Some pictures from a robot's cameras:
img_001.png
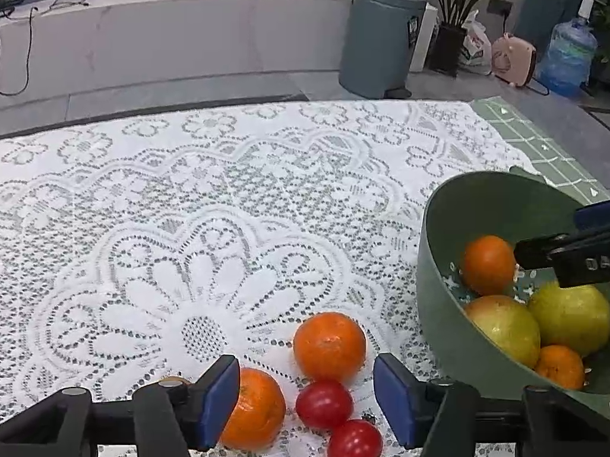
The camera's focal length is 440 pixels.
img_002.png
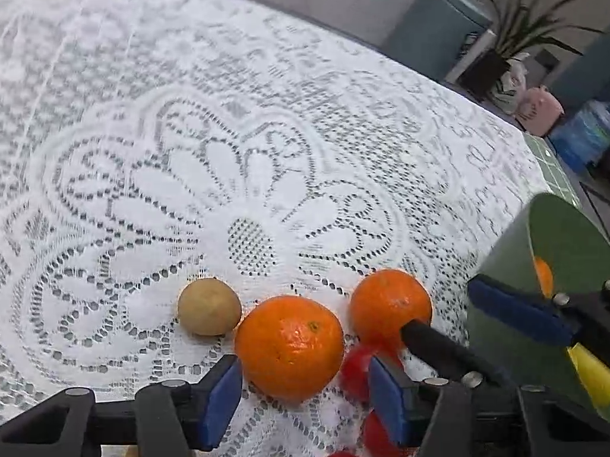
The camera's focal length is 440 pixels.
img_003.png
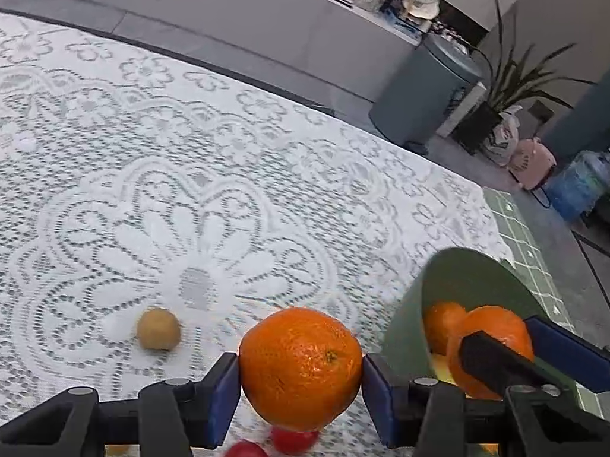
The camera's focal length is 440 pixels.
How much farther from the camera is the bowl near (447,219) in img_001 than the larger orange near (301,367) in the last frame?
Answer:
17.4cm
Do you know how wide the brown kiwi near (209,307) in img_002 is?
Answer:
~2.8cm
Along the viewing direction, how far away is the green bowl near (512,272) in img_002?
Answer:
~22.6cm
